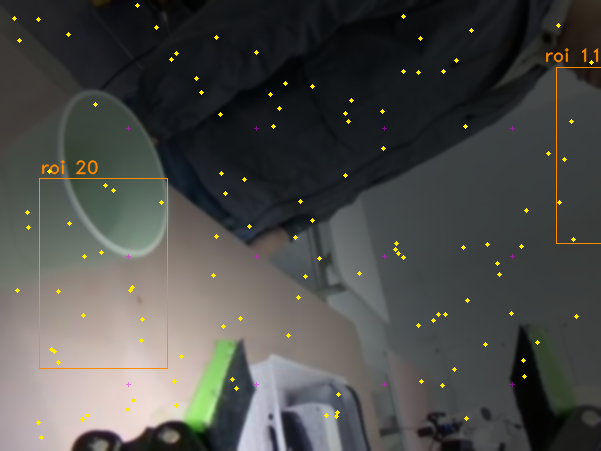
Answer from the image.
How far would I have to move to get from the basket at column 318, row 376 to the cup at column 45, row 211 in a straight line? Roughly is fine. approx. 541 mm
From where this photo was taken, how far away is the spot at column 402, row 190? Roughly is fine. approx. 3280 mm
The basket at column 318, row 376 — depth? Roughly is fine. approx. 679 mm
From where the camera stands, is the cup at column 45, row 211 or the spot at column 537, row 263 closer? the cup at column 45, row 211
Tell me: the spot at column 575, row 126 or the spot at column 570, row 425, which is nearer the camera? the spot at column 570, row 425
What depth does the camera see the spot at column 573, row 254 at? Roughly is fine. approx. 3243 mm
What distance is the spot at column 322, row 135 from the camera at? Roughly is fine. approx. 694 mm
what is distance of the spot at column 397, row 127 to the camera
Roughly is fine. approx. 690 mm
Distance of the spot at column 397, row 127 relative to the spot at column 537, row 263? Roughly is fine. approx. 3127 mm
